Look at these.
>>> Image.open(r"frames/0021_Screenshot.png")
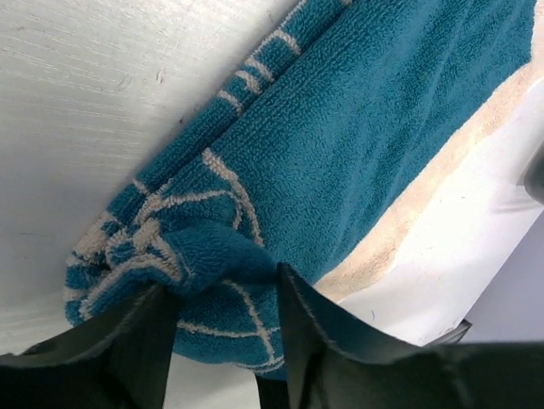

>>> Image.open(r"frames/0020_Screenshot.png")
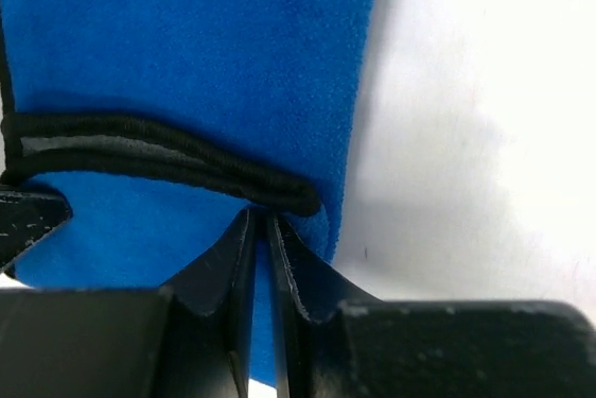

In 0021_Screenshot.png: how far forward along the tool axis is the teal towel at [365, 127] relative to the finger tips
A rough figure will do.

5cm.

